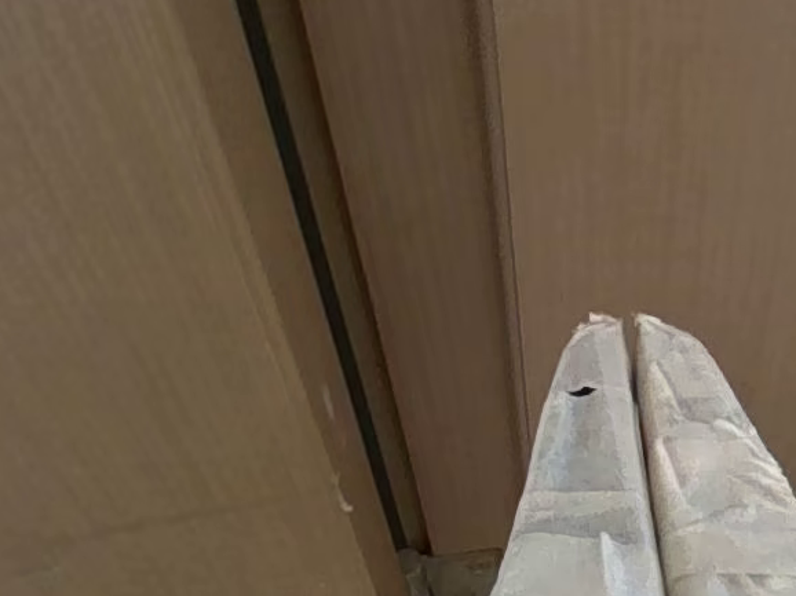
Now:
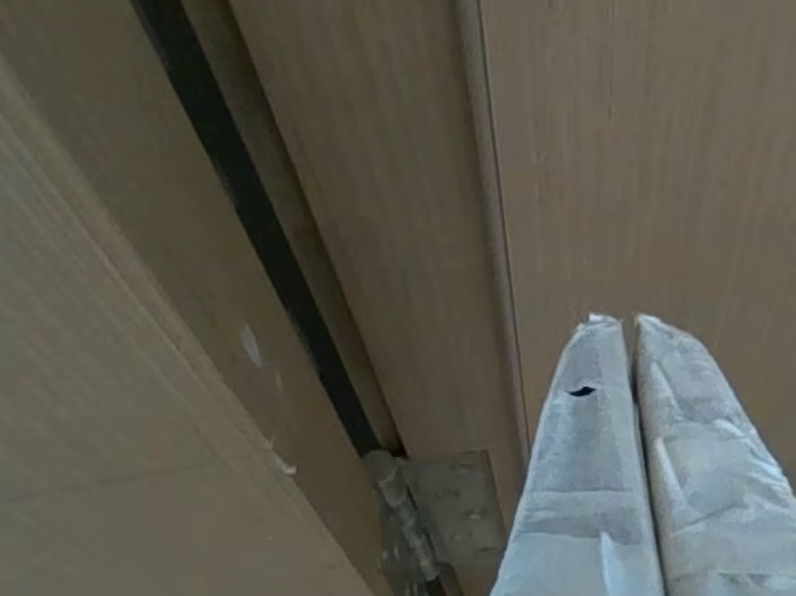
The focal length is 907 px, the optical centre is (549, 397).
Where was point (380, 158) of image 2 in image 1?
[428, 271]
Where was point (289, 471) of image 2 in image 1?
[347, 510]
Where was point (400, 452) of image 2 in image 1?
[426, 549]
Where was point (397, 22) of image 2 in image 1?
[446, 167]
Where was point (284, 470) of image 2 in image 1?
[343, 508]
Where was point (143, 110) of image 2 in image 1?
[277, 213]
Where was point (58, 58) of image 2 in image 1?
[241, 164]
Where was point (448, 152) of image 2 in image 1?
[477, 266]
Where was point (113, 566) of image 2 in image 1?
out of view
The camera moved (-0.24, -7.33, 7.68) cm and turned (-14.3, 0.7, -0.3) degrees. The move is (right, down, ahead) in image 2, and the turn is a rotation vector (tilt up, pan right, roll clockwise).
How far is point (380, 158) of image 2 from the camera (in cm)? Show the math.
In image 1: (428, 271)
Lens distortion: small
Without the rotation = (428, 271) rotated by (14.3, -0.7, 0.3) degrees = (409, 25)
Parallax in y = 25 - 158 = -133 px
Pixels from centre = 25 - 397 = -372 px
Depth = (focal length * move down - pixels from centre * move ahead) / parallax = (907 * (-7.33) - (-372) * 7.68) / (-133) = (-6648.31 - (-2856.96)) / (-133) = -3791.35 / (-133) = 28.5 cm
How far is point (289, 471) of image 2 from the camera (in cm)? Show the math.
In image 1: (347, 510)
Lens distortion: small
Without the rotation = (347, 510) rotated by (14.3, -0.7, 0.3) degrees = (335, 281)
Parallax in y = 281 - 471 = -190 px
Pixels from centre = 281 - 397 = -116 px
Depth = (focal length * move down - pixels from centre * move ahead) / parallax = (907 * (-7.33) - (-116) * 7.68) / (-190) = (-6648.31 - (-890.88)) / (-190) = -5757.43 / (-190) = 30.3 cm
